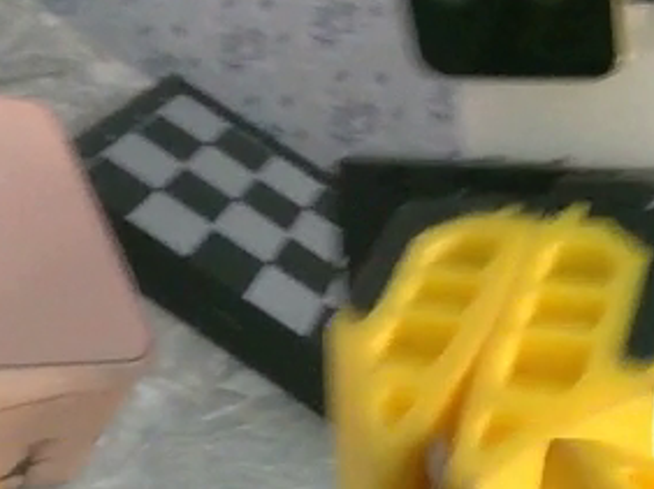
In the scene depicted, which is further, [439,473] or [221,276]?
[221,276]

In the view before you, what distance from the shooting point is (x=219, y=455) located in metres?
0.471

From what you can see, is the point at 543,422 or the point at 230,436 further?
the point at 230,436

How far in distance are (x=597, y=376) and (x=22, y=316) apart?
0.271 meters

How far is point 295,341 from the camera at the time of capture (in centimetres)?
50.9

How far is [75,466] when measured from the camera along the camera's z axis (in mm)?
407

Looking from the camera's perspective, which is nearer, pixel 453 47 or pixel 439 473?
pixel 439 473

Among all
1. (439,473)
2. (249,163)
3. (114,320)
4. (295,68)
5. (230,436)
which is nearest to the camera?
(439,473)

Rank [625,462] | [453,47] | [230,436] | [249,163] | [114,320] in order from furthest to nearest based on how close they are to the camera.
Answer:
[249,163]
[230,436]
[114,320]
[453,47]
[625,462]

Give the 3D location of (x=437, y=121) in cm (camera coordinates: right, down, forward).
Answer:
(9.0, -10.2, 75.5)

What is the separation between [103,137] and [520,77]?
0.413 metres

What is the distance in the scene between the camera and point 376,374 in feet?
0.453

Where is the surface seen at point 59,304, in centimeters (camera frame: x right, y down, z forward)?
(-10.9, 2.4, 36.5)

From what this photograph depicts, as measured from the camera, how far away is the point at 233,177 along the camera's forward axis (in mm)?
591

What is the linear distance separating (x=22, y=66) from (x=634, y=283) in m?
0.580

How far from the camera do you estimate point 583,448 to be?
0.093 meters

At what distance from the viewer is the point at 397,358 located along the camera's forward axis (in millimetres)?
145

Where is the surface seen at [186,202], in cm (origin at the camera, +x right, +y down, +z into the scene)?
(-8.5, -2.5, 54.5)

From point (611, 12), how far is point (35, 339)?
256 millimetres

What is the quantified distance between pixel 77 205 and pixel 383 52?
390mm

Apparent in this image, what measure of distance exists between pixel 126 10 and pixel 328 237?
33.7 centimetres

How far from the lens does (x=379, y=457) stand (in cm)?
12.7

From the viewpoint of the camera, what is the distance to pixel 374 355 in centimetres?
14.2
